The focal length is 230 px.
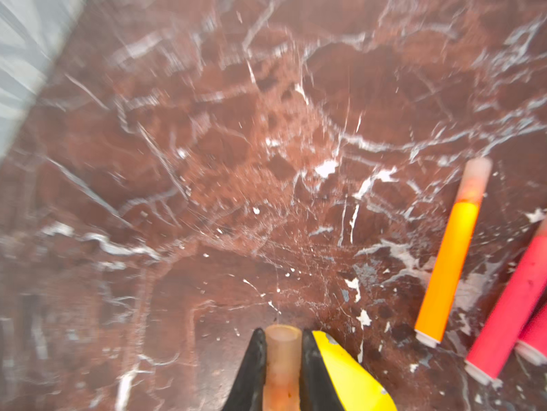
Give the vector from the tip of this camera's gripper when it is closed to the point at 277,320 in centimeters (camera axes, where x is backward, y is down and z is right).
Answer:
(-9.9, 3.9, 0.2)

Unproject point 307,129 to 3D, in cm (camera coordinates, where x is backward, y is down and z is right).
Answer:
(-24.1, -7.4, 3.6)

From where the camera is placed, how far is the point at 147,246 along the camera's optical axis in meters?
0.26

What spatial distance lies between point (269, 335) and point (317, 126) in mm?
200

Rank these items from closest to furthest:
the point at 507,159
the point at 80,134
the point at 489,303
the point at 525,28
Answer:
the point at 489,303
the point at 507,159
the point at 525,28
the point at 80,134

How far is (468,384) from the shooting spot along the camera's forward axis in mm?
146

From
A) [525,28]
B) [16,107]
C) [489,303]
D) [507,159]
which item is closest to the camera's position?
[489,303]

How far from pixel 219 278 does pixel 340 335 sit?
4.57 inches

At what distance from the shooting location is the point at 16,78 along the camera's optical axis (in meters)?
0.46

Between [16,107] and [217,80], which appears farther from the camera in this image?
[16,107]

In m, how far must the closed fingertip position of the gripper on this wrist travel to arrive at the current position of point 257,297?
0.11

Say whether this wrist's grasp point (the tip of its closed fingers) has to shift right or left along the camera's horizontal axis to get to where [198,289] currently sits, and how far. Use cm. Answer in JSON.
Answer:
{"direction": "left", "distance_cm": 7.4}

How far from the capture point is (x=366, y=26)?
259 mm

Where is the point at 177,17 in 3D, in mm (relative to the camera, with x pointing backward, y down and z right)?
(-376, -282, -152)

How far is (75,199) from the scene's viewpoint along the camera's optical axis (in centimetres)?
31.6

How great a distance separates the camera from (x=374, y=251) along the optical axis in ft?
0.61

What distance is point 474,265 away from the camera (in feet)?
0.54

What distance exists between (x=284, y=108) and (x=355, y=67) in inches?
3.36

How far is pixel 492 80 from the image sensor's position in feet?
0.66

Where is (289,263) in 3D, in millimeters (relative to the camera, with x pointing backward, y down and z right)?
(-205, 49, 15)

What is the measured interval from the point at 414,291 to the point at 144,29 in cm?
51.5

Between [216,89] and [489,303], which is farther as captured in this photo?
[216,89]

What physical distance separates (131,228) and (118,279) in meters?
0.05

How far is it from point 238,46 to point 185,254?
0.851ft

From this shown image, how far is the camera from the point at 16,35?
1.491 ft

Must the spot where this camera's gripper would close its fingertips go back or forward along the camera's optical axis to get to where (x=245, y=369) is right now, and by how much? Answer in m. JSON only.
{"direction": "back", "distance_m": 0.022}

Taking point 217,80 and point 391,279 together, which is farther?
point 217,80
